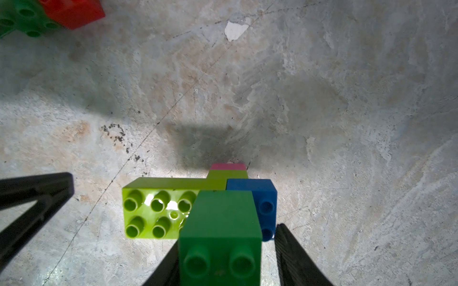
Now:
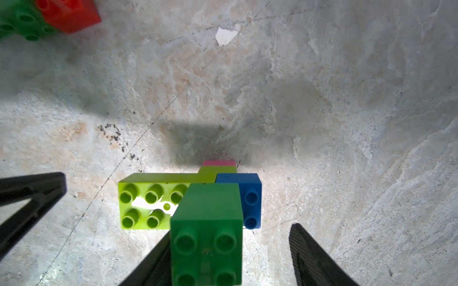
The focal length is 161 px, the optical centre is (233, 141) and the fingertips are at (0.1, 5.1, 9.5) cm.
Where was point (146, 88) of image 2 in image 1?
[151, 86]
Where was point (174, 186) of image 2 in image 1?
[182, 193]
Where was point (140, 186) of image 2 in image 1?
[145, 192]
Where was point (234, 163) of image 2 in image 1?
[244, 166]
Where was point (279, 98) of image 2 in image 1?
[292, 96]
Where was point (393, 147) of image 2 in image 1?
[414, 148]
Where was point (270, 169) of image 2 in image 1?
[281, 171]
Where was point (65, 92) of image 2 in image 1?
[67, 91]
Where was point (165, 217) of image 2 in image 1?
[172, 227]
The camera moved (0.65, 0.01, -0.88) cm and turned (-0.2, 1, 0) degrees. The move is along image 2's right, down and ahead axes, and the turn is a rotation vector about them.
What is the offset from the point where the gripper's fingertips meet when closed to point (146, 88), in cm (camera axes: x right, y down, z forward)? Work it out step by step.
Match in image 1: (151, 86)
Lens distortion: small
Corrected for the turn = (151, 86) rotated by (0.2, -1, 0) degrees = (147, 85)
Parallax in y = 85 − 88 = -3 px, too small to triangulate
Estimated depth ≈ 15.0 cm
Right of the camera ≈ -8.1 cm
Down from the camera ≈ -4.6 cm
Offset = (right, down, depth) − fingertips = (-8.1, -4.6, 15.0) − (0.1, 5.1, 9.5) = (-8.2, -9.7, 5.5) cm
Would closing now pinch that exact spot? no
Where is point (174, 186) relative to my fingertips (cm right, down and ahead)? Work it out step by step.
Match in image 1: (182, 193)
Lens distortion: small
Corrected for the turn = (182, 193) rotated by (0.2, -1, 0) degrees = (179, 193)
Parallax in y = 193 − 186 = 7 px, too small to triangulate
Estimated depth ≈ 10.9 cm
Right of the camera = (x − centre x) × depth / focal length = (174 − 233) × 10.9 / 161 = -4.0 cm
Down from the camera = (y − centre y) × depth / focal length = (186 − 141) × 10.9 / 161 = 3.0 cm
Offset = (right, down, depth) − fingertips = (-4.0, 3.0, 10.9) − (0.1, 5.1, 9.5) = (-4.1, -2.1, 1.4) cm
Would closing now pinch that exact spot? no
